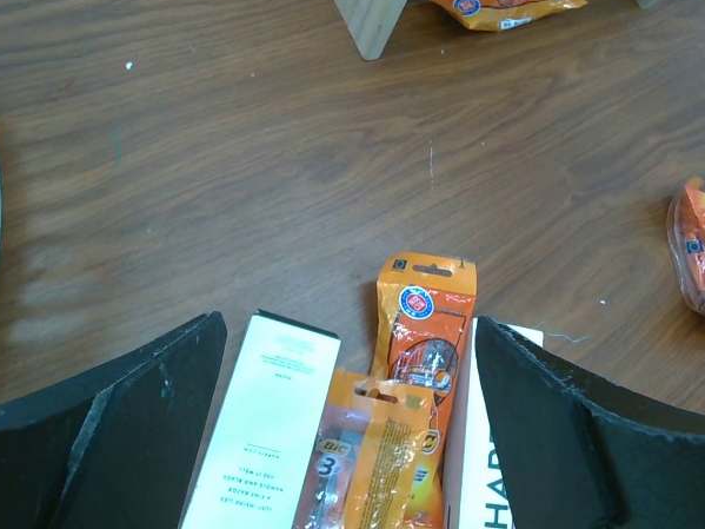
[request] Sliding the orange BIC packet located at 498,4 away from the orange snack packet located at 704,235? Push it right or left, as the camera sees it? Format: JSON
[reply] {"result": "left"}
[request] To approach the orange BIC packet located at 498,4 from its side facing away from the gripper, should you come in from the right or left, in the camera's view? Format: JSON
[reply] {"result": "right"}
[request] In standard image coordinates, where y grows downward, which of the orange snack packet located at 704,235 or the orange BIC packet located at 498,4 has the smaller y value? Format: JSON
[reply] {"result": "the orange BIC packet"}
